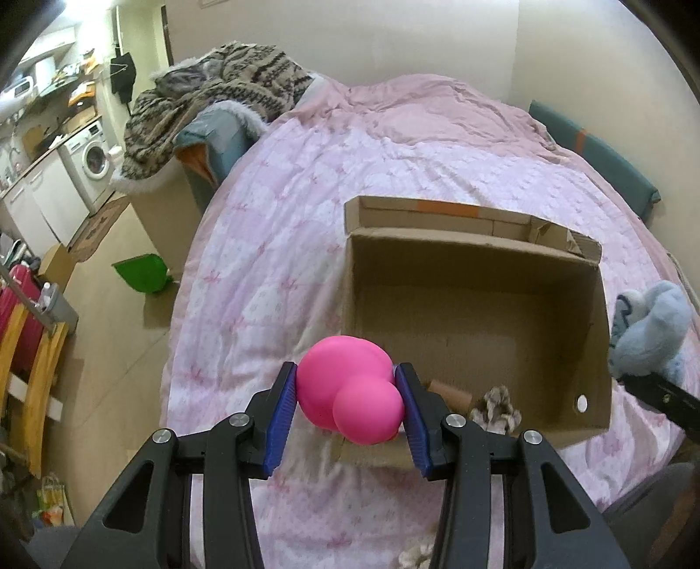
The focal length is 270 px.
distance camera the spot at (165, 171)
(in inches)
Around 20.0 inches.
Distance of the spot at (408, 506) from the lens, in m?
Around 0.206 metres.
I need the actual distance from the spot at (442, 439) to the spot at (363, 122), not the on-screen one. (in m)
Around 1.028 metres.
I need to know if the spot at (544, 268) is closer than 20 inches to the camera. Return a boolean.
True
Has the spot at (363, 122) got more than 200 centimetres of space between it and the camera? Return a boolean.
False
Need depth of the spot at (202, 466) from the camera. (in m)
Around 0.063 metres.
